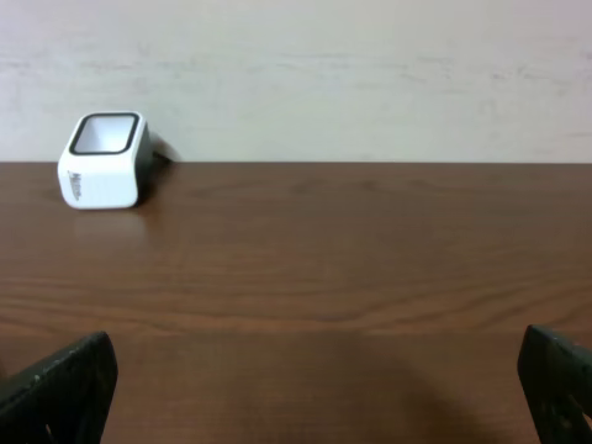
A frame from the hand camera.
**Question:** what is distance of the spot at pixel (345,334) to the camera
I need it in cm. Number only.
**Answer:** 31.2

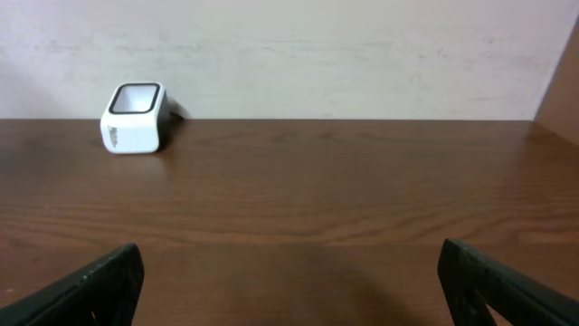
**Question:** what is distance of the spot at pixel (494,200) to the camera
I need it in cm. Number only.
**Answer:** 37.8

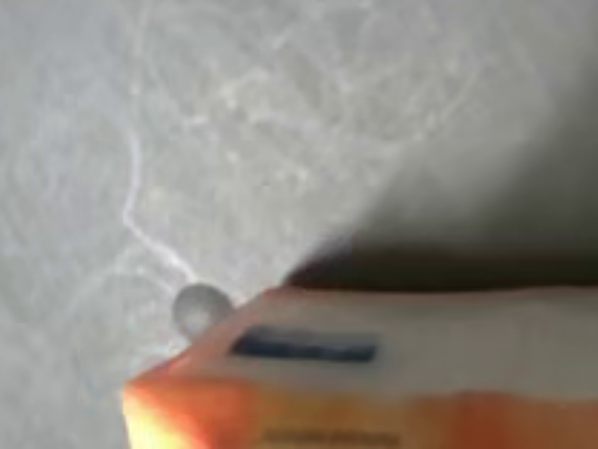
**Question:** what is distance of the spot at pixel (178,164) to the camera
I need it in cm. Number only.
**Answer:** 9.4

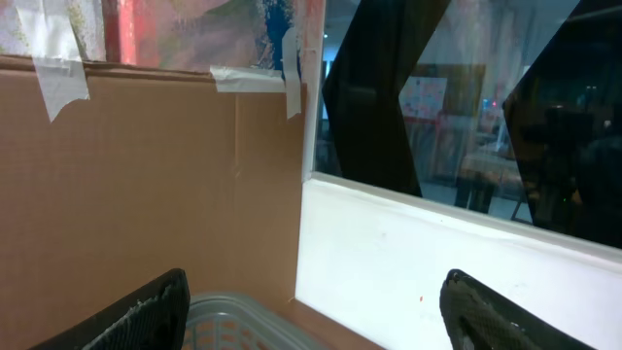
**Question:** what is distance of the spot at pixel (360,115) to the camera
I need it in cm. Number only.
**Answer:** 75.6

